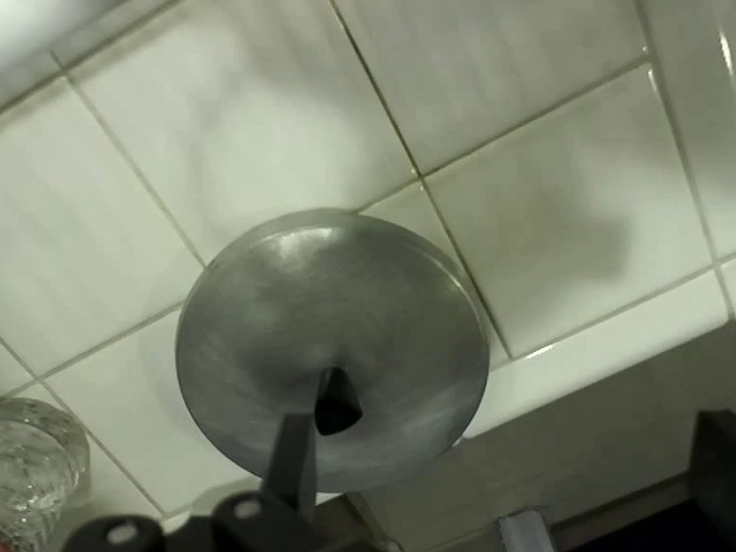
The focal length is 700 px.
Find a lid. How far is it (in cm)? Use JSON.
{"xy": [295, 315], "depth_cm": 32.3}
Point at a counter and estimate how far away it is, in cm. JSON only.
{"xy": [601, 192], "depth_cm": 32.5}
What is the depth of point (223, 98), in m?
0.298
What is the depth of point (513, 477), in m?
1.625
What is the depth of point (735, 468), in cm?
14.0
